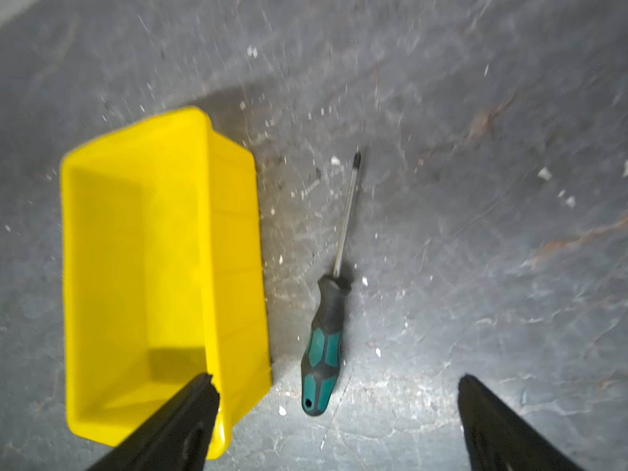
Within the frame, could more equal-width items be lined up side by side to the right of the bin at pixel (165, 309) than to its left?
Yes.
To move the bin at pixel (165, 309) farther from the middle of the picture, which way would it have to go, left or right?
Left.
